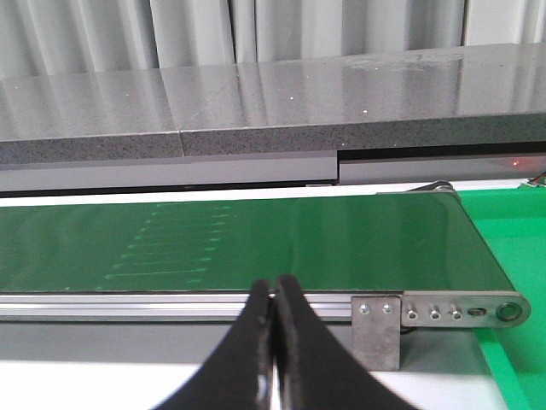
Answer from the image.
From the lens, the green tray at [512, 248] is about 0.440 metres away.
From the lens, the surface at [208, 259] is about 0.348 metres away.
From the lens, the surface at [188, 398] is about 0.064 metres away.
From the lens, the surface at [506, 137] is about 0.551 metres away.
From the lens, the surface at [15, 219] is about 0.442 metres away.
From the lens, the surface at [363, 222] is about 0.377 metres away.
